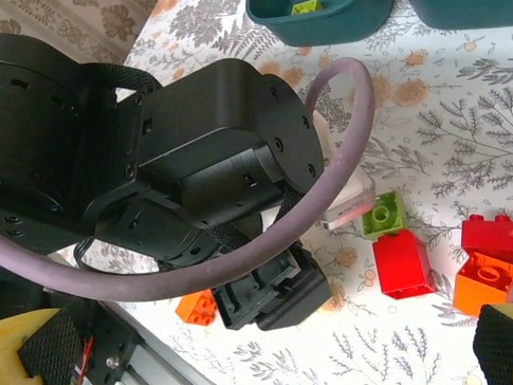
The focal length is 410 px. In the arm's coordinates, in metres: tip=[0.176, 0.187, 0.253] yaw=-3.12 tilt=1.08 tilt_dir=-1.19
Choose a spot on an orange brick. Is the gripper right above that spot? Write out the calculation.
Orange brick: at (486, 280)
Where the gripper would land: (480, 377)
Error right in the picture ≈ 0.022 m
Error up in the picture ≈ 0.054 m
Picture right, in the arm's axes = (cos(yaw), sin(yaw)) = (cos(-3.12), sin(-3.12)) = (-1.000, -0.022)
Picture up, in the arm's axes = (-sin(yaw), cos(yaw)) = (0.022, -1.000)
Move = error right × picture right + error up × picture up = 0.022 × (-1.000, -0.022) + 0.054 × (0.022, -1.000) = (-0.021, -0.054) m
Target = tip + move = (0.176, 0.187) + (-0.021, -0.054) = (0.155, 0.133) m
Length of the move = √((-0.021)² + (-0.054)²) = 0.058 m
Lined up (within 0.02 m)? 0.058 ≥ 0.02, so no
